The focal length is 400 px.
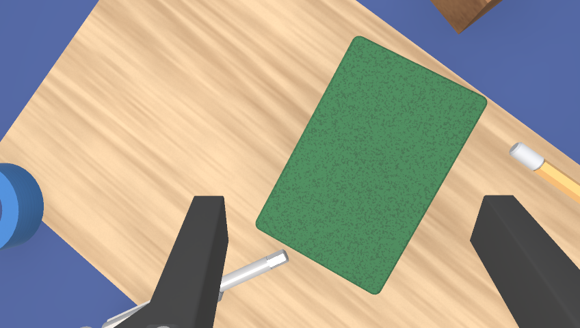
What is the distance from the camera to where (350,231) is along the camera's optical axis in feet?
0.600

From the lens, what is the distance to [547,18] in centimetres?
20.4

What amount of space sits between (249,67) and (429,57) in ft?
0.318

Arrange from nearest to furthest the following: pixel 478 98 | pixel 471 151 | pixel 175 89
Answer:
pixel 478 98 → pixel 471 151 → pixel 175 89

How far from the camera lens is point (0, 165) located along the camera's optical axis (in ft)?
0.762

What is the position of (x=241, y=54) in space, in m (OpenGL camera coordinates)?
(-0.027, 0.062, -0.225)

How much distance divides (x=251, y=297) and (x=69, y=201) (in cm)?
12.4

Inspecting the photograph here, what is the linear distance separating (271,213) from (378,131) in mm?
62

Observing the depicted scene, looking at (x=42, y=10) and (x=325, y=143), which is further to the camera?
(x=42, y=10)

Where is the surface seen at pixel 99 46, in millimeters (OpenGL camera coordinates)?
(-112, 70, -236)

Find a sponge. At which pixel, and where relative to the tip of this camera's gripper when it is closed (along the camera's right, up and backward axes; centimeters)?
[369,163], offset (1.7, 1.8, -5.6)

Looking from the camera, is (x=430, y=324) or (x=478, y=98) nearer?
(x=478, y=98)

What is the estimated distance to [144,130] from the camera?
0.233m

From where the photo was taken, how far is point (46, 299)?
9.61 inches

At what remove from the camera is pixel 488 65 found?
209 mm

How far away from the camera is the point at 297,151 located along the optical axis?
0.186 meters

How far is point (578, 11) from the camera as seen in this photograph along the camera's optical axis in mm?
202
